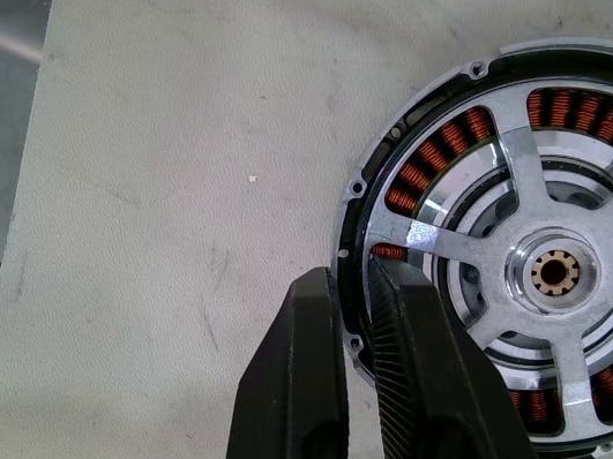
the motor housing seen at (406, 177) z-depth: 112 mm
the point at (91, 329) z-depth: 146 mm
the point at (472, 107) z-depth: 109 mm
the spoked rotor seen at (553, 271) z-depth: 101 mm
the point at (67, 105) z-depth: 142 mm
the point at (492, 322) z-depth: 104 mm
